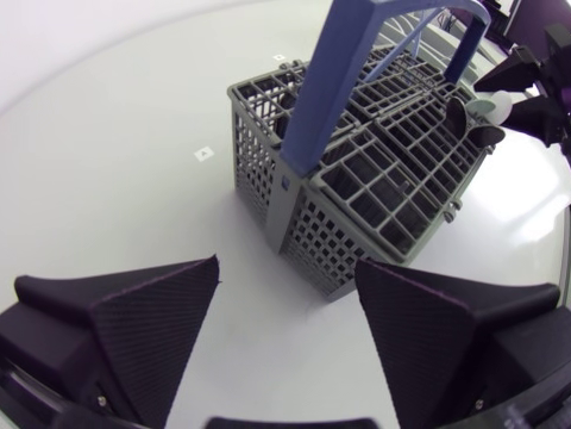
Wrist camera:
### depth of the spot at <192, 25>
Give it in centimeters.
Roughly 42.0 cm.

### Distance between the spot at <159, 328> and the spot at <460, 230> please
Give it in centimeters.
Estimated: 32.7 cm.

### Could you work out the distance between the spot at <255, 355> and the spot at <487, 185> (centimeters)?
I get 38.6 cm.

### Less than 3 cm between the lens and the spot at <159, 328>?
no

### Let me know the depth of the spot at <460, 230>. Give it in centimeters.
It's roughly 27.8 cm from the lens.

